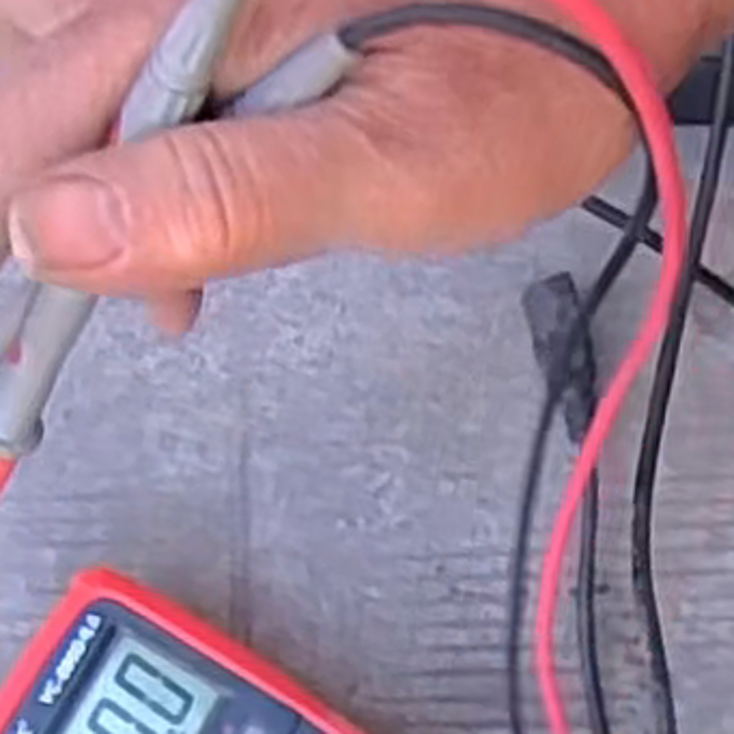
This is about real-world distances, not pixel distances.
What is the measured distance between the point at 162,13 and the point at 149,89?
0.042 ft

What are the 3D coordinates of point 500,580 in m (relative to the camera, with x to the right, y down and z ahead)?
(0.043, 0.069, 0.496)

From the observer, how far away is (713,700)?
0.489m

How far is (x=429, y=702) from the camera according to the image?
19.06 inches

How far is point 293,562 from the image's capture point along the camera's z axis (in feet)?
1.621

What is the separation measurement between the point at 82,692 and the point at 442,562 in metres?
0.127

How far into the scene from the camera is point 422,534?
49.9 centimetres

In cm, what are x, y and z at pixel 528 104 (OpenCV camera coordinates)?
(2.4, -3.9, 22.9)

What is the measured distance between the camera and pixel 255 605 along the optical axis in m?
0.490

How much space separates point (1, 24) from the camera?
0.248 m

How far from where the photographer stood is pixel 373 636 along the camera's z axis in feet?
1.608

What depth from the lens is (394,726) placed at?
480 millimetres

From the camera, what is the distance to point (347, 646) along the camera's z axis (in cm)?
48.8

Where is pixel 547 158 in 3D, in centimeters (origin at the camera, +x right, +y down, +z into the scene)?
(2.7, -3.2, 23.3)
